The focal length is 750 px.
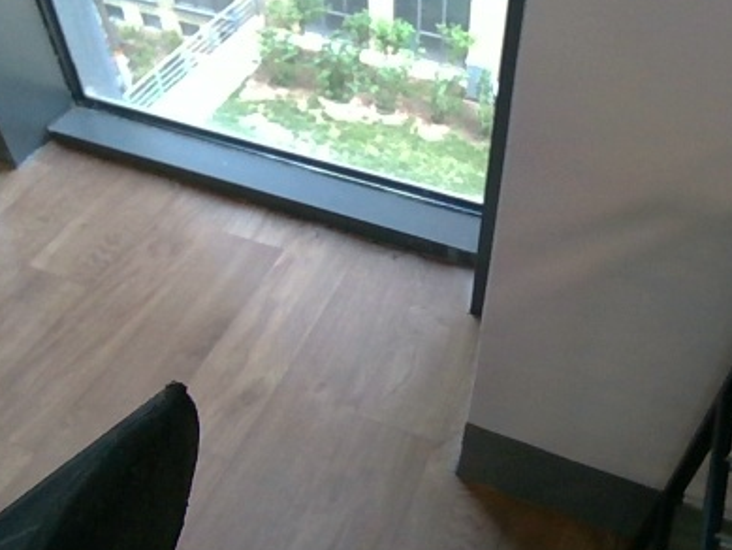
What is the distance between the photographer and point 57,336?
39.36 inches

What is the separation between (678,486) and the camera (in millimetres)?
597

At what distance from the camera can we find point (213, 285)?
1046 mm

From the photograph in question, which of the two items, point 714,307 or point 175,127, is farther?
point 175,127

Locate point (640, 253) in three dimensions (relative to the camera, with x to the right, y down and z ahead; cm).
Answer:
(19.0, -1.5, 50.7)

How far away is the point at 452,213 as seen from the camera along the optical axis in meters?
1.09

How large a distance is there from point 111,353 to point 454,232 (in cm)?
48.2

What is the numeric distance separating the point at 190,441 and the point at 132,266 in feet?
3.35

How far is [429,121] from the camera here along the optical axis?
3.334ft

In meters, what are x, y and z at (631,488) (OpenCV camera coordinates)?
(0.263, 0.212, 0.731)

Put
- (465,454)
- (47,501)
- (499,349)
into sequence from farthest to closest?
1. (465,454)
2. (499,349)
3. (47,501)

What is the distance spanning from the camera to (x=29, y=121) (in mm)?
1191

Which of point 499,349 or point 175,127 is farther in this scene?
point 175,127

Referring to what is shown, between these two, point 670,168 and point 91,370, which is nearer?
point 670,168

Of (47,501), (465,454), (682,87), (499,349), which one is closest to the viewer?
(47,501)

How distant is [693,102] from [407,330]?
61.1cm

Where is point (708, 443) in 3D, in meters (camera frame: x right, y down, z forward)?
(0.251, 0.123, 0.535)

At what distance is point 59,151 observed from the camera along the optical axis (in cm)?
124.1

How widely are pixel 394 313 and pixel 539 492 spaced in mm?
309

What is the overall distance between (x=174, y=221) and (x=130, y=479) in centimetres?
108.3

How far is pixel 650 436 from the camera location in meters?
0.66

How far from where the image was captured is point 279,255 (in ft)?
3.55

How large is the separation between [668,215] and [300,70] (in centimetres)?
69.4
